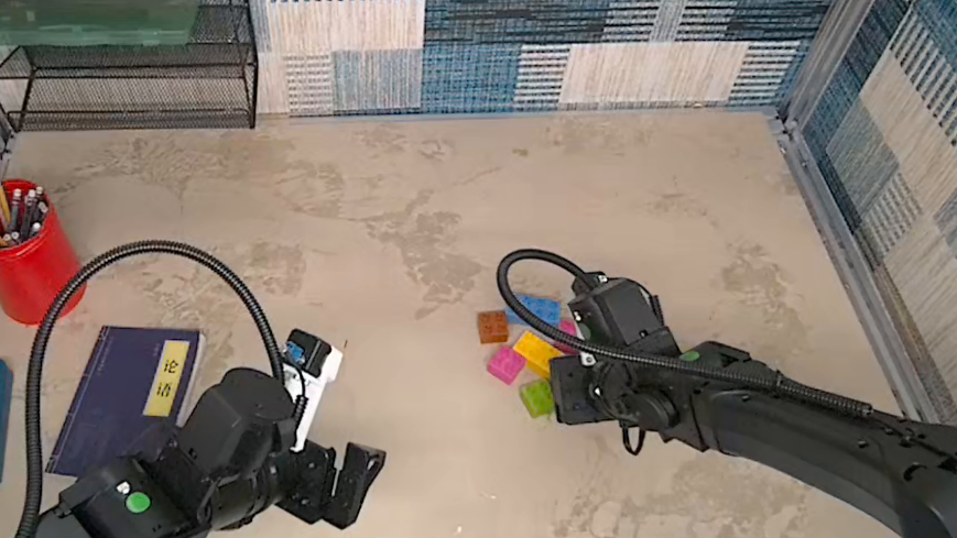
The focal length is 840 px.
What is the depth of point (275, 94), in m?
1.232
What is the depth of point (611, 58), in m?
1.211
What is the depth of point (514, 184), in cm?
117.3
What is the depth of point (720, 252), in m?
1.081
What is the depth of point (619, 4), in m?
1.136
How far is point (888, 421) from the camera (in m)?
0.526
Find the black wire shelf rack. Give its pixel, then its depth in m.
(175, 42), 0.962 m
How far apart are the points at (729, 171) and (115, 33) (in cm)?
84.5
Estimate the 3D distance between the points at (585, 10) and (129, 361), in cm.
74.9
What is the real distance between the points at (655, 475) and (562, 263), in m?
0.274
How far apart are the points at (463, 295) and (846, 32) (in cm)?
64.6
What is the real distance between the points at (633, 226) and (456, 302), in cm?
28.1
